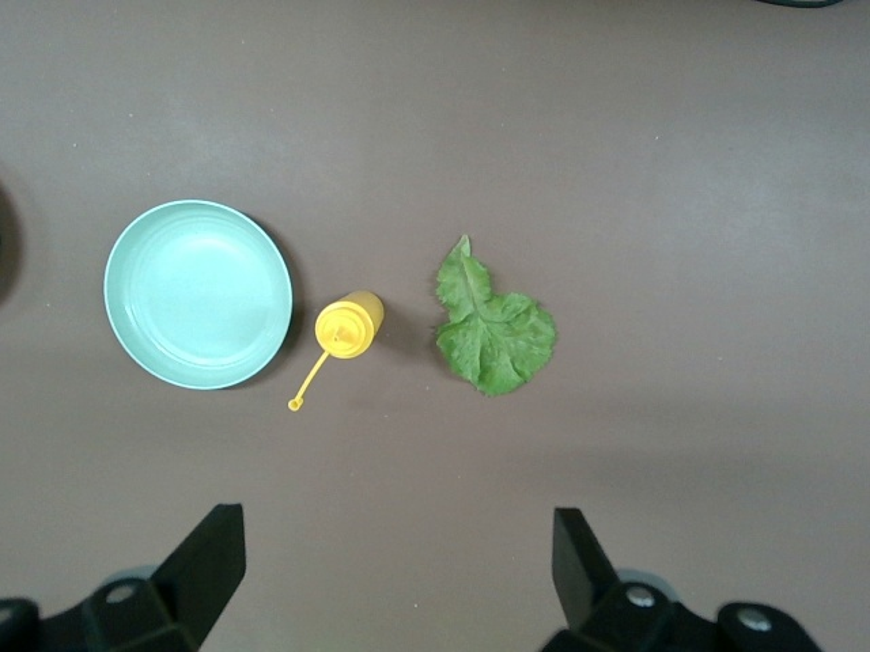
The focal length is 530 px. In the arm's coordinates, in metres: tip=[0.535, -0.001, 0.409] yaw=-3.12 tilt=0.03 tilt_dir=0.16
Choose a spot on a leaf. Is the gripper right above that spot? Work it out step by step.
Leaf: pixel (496, 340)
Spot straight below the gripper: (435, 337)
Gap right in the picture ≈ 0.066 m
Gap up in the picture ≈ -0.001 m
Picture right, in the arm's axes = (cos(yaw), sin(yaw)) = (cos(-3.12), sin(-3.12)) = (-1.000, -0.022)
Picture up, in the arm's axes = (-sin(yaw), cos(yaw)) = (0.022, -1.000)
Move = gap right · picture right + gap up · picture up = 0.066 · (-1.000, -0.022) + (-0.001) · (0.022, -1.000) = (-0.066, 0.000) m
New position = tip + move = (0.535, -0.001) + (-0.066, 0.000) = (0.469, -0.001) m
Distance to move = √((-0.066)² + 0.000²) = 0.066 m
Lined up (within 0.02 m)? 0.066 ≥ 0.02, so no
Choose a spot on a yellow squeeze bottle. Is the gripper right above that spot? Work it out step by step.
Yellow squeeze bottle: pixel (348, 322)
Spot straight below the gripper: (435, 337)
Gap right in the picture ≈ -0.064 m
Gap up in the picture ≈ 0.034 m
Picture right, in the arm's axes = (cos(yaw), sin(yaw)) = (cos(-3.12), sin(-3.12)) = (-1.000, -0.022)
Picture up, in the arm's axes = (-sin(yaw), cos(yaw)) = (0.022, -1.000)
Move = gap right · picture right + gap up · picture up = -0.064 · (-1.000, -0.022) + 0.034 · (0.022, -1.000) = (0.065, -0.033) m
New position = tip + move = (0.535, -0.001) + (0.065, -0.033) = (0.600, -0.034) m
Distance to move = √(0.065² + (-0.033)²) = 0.073 m
Lined up (within 0.02 m)? 0.073 ≥ 0.02, so no
